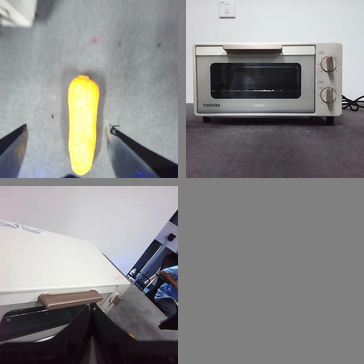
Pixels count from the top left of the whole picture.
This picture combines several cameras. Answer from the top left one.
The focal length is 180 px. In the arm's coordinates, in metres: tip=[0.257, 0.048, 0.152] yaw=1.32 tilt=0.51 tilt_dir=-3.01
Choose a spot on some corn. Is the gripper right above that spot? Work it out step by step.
Corn: at (83, 123)
Going straight down, the gripper lands at: (83, 122)
Offset right in the picture ≈ -0.001 m
Offset up in the picture ≈ -0.001 m
Picture right, in the arm's axes = (cos(yaw), sin(yaw)) = (cos(1.32), sin(1.32)) = (0.248, 0.969)
Picture up, in the arm's axes = (-sin(yaw), cos(yaw)) = (-0.969, 0.248)
Move = offset right * picture right + offset up * picture up = -0.001 * (0.248, 0.969) + (-0.001) * (-0.969, 0.248) = (0.001, -0.001) m
Target = tip + move = (0.257, 0.048) + (0.001, -0.001) = (0.258, 0.047) m
Distance to move = sqrt(0.001^2 + (-0.001)^2) = 0.001 m
Lined up (within 0.02 m)? 0.001 < 0.02, so yes
